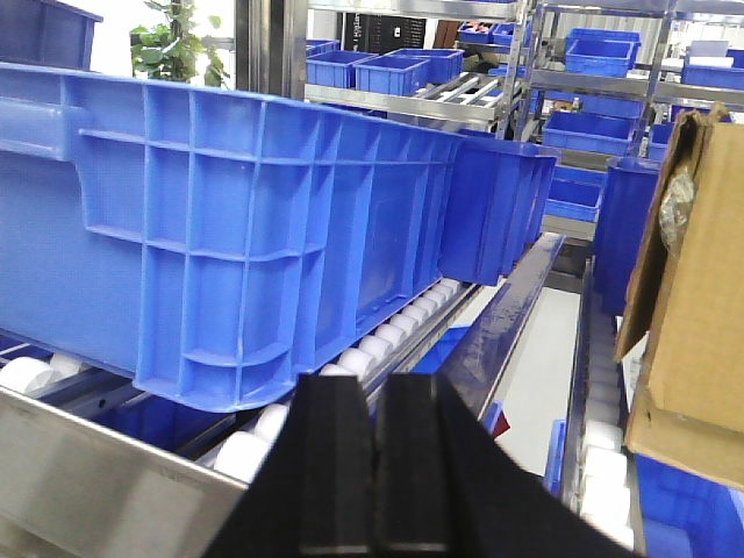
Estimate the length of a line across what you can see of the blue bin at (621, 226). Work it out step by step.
Real size ≈ 17.0 cm
Edges: (605, 311), (635, 159)
Size in pixels = √((635 - 605)² + (311 - 159)²) = 155 px
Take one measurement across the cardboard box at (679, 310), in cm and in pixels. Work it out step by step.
Real size ≈ 20.0 cm
Edges: (679, 119), (679, 466)
Size in pixels = 466 - 119 = 347 px
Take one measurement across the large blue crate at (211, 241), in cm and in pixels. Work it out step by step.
Real size ≈ 16.3 cm
Edges: (189, 405), (232, 92)
Size in pixels = √((232 - 189)² + (405 - 92)²) = 316 px
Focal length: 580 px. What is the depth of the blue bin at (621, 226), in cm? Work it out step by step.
Depth = focal length · real size / size in pixels = 580 · 17.0 / 155 = 63.6 cm
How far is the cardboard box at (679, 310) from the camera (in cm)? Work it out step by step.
Depth = focal length · real size / size in pixels = 580 · 20.0 / 347 = 33.4 cm
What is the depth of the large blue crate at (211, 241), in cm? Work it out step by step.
Depth = focal length · real size / size in pixels = 580 · 16.3 / 316 = 29.9 cm
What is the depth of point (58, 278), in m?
0.341
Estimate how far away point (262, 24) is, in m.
0.957
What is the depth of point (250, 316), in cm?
30.9
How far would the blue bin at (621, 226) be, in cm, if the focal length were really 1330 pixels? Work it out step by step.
Depth = focal length · real size / size in pixels = 1330 · 17.0 / 155 = 145.9 cm
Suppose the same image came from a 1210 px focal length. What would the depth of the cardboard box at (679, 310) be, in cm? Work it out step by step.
Depth = focal length · real size / size in pixels = 1210 · 20.0 / 347 = 69.7 cm
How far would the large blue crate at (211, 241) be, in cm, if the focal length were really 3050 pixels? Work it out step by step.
Depth = focal length · real size / size in pixels = 3050 · 16.3 / 316 = 157.3 cm
